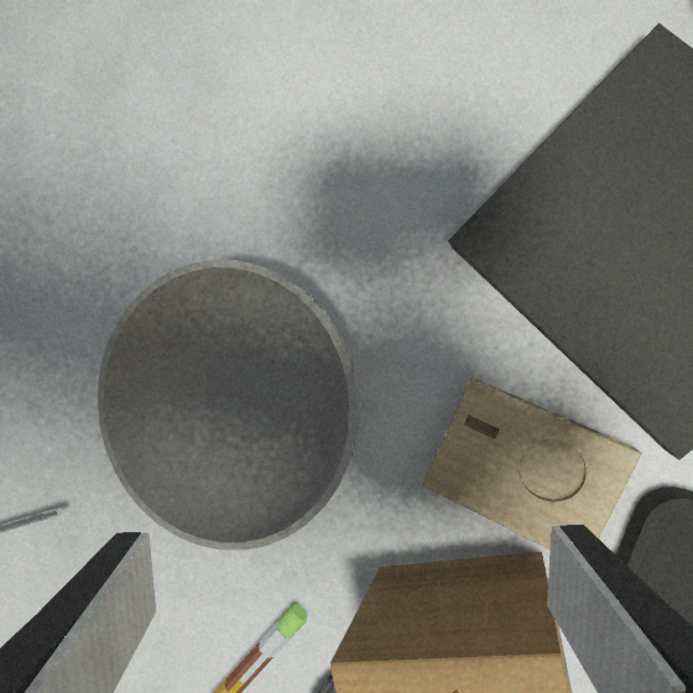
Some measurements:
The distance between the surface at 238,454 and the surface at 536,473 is 131 millimetres.
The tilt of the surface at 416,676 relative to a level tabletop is 0 deg.
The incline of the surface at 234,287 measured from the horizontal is 64 deg.
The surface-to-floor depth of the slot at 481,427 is 7 millimetres.
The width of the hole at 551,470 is 24 millimetres.
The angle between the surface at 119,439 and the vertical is 9 deg.
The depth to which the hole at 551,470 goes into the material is 3 millimetres.
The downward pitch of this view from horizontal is 73 deg.
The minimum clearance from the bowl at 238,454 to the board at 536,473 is 35 millimetres.
